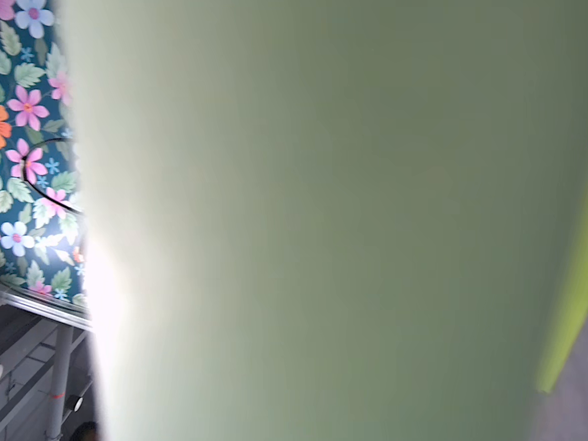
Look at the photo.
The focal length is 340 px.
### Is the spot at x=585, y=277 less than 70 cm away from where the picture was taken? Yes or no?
yes

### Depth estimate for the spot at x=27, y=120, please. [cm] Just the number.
70

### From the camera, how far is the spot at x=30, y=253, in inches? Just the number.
31

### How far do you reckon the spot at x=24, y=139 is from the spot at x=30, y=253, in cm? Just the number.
28

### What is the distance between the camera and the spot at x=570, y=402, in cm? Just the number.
29

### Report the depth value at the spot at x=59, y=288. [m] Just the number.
0.82

